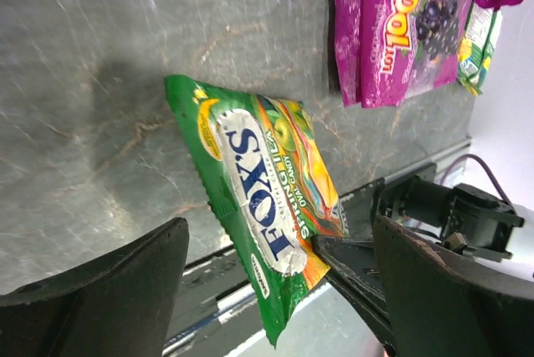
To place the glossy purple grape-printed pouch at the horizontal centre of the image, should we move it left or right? Left
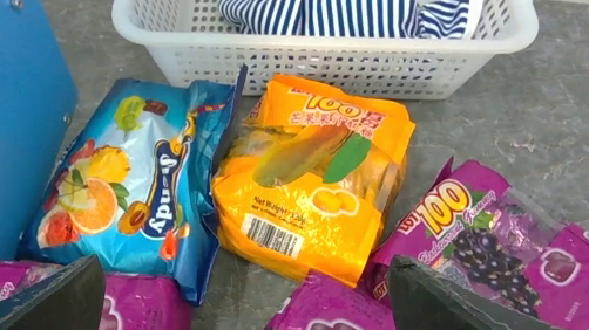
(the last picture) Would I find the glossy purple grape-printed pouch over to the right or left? Right
